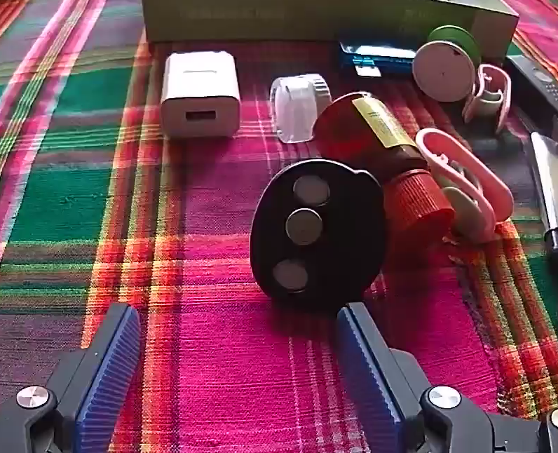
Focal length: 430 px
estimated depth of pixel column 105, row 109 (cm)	19
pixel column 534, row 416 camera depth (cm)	11
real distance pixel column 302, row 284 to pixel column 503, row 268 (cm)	8
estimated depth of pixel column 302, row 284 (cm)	13
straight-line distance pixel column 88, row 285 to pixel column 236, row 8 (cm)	17
